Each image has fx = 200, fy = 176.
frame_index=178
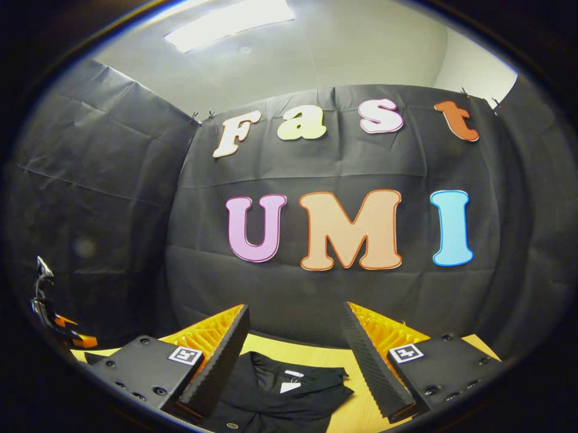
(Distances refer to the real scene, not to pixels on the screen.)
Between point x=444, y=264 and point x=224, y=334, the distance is seventy centimetres.
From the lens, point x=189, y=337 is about eight centimetres away.
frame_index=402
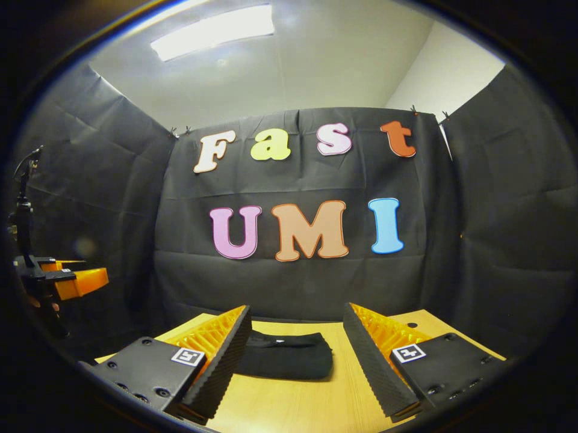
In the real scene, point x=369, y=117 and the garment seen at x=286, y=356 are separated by one hundred forty centimetres, point to point.
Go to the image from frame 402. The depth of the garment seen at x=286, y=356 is forty-five centimetres.
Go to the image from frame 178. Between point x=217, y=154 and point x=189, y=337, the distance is one hundred five centimetres.
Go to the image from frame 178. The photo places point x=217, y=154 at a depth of ninety-seven centimetres.
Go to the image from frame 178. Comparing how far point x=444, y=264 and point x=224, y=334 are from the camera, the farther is point x=444, y=264.
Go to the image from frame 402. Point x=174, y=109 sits one hundred eighty-five centimetres from the camera.
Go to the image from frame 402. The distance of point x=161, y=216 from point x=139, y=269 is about forty centimetres.
